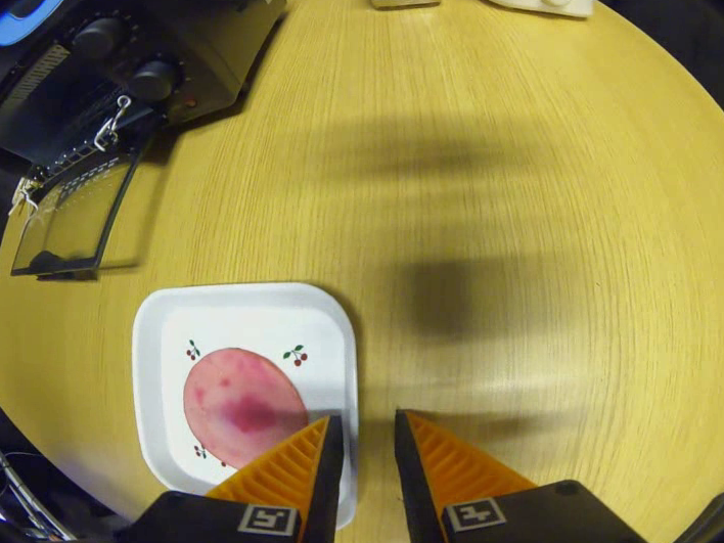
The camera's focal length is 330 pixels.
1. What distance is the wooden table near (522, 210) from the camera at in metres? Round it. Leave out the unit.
0.17
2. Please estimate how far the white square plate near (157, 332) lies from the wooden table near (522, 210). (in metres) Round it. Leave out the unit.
0.24
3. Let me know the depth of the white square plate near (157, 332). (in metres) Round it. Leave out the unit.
0.20
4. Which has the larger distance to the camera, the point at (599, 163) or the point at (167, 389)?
point at (167, 389)
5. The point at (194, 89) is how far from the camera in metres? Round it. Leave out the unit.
0.20
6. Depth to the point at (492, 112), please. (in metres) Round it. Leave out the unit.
0.18
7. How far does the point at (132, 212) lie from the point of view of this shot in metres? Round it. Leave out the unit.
0.24
